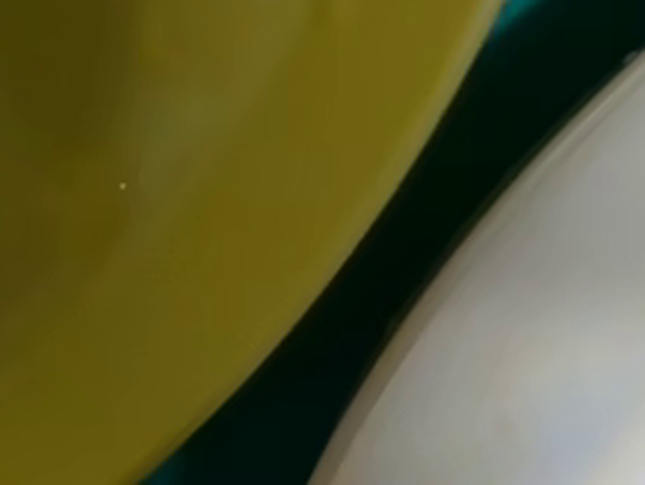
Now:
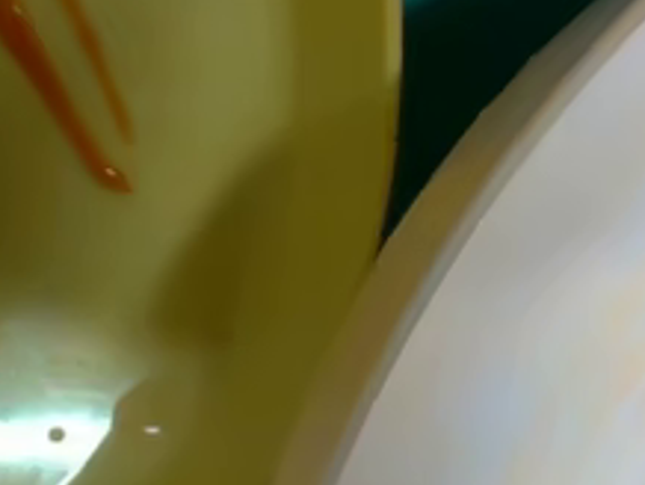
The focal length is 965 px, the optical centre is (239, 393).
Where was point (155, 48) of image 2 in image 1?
out of view
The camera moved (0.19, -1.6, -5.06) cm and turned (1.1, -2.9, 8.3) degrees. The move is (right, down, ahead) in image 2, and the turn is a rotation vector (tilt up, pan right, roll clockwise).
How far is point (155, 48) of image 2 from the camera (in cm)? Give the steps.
Match in image 1: out of view, so can't triangulate
Depth by eye ≈ 12.2 cm
